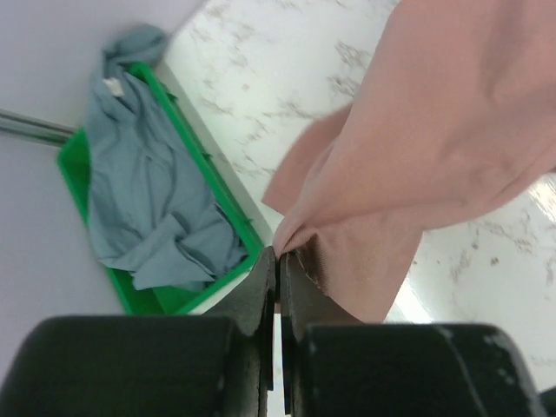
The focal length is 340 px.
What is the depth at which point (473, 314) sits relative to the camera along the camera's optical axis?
0.394 metres

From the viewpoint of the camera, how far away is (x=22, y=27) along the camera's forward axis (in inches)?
17.60

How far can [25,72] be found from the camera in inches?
19.65

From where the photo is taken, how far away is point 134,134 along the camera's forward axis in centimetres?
53.4

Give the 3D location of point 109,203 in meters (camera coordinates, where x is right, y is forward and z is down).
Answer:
(-0.306, 0.595, -0.011)

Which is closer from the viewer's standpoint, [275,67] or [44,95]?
[275,67]

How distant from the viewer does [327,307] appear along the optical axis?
0.083m

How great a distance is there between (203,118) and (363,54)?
26.4cm

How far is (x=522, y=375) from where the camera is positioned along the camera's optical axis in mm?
31

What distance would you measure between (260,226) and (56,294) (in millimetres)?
295

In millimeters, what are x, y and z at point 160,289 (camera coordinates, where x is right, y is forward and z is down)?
(-203, 560, 132)

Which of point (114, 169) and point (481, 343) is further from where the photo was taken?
point (114, 169)

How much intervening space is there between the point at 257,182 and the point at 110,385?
48.5 cm

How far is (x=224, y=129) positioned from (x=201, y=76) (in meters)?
0.102

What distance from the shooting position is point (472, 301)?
15.56 inches

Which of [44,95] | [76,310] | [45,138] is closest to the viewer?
[76,310]

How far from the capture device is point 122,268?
526 mm
